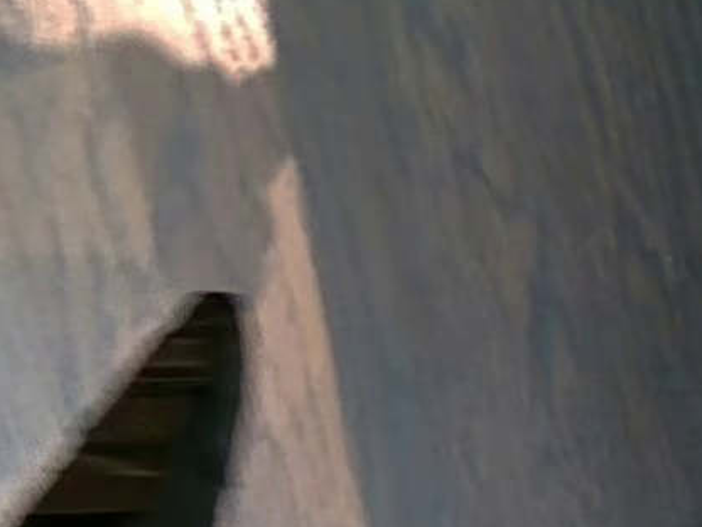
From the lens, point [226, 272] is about 15.3 in away.
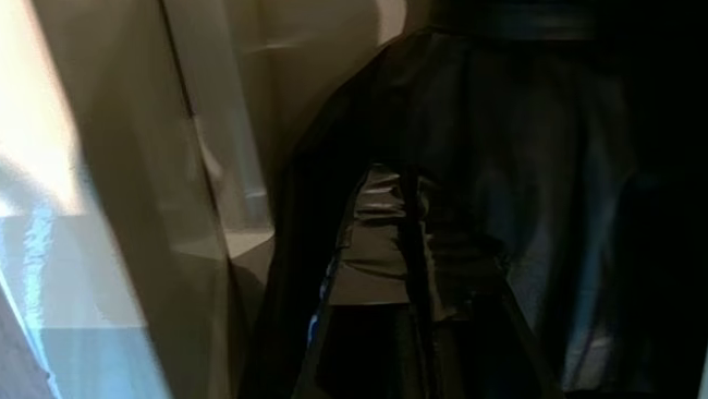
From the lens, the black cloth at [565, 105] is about 5.8 in away.
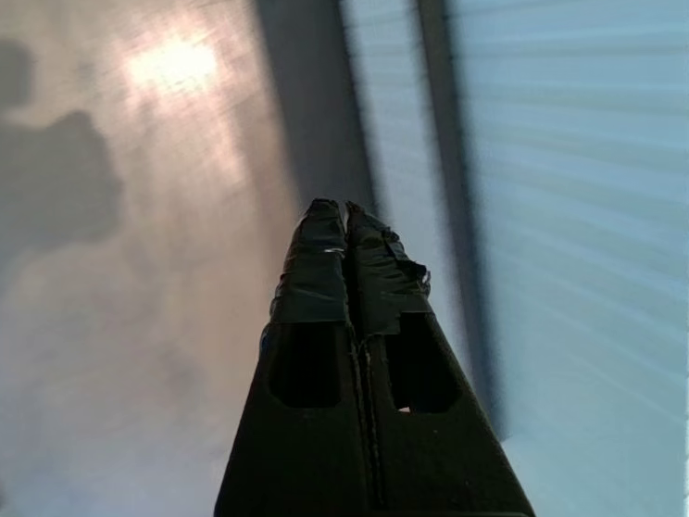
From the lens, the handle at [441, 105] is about 14.3 in away.
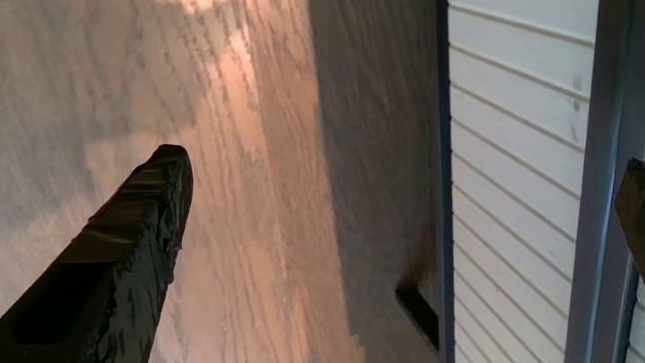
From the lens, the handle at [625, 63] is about 7.0 in away.
